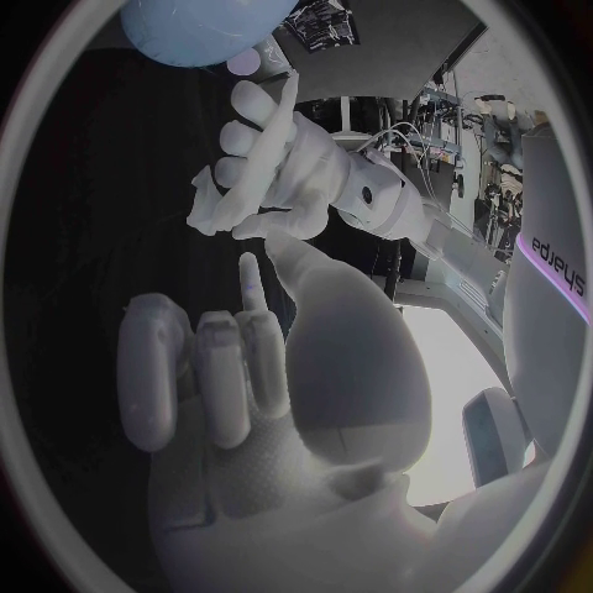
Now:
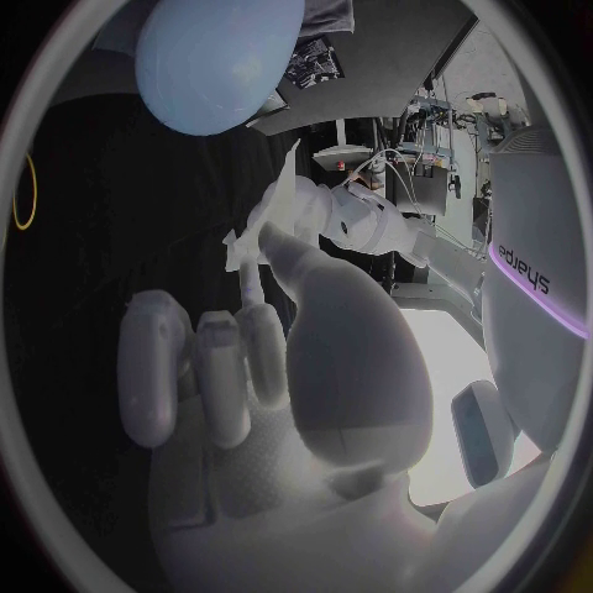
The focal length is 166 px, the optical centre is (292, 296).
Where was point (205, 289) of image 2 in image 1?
[195, 272]
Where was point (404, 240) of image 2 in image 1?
[420, 226]
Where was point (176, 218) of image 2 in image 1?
[165, 193]
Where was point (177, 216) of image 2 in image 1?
[166, 191]
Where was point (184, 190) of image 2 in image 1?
[176, 164]
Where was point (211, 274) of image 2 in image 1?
[203, 257]
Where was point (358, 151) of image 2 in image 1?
[363, 138]
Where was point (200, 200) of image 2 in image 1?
[193, 176]
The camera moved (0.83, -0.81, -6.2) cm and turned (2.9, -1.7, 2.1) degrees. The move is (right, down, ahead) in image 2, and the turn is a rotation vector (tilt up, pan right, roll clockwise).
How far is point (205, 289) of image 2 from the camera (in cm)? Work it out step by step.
Match in image 1: (195, 272)
Lens distortion: too large to triangulate
Estimated depth ≈ 74.0 cm
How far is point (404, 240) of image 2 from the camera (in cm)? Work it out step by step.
Match in image 1: (420, 226)
Lens distortion: too large to triangulate
Estimated depth ≈ 35.7 cm
